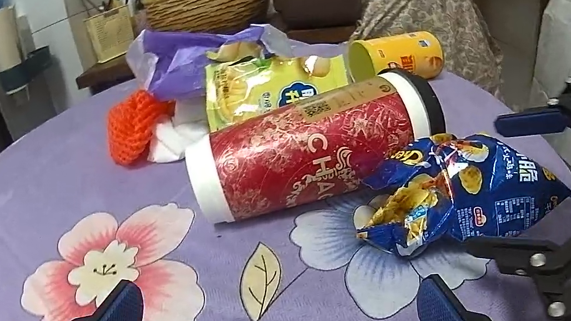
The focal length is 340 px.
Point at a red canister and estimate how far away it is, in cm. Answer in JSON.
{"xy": [313, 150], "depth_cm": 21.3}
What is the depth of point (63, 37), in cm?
80.6
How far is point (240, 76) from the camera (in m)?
0.29
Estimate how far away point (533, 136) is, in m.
0.29
